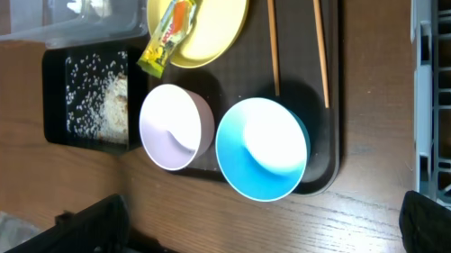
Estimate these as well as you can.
What's the straight-line gap from fingertip to the thin wooden chopstick at (316, 5)? Roughly is fine. -> 296mm
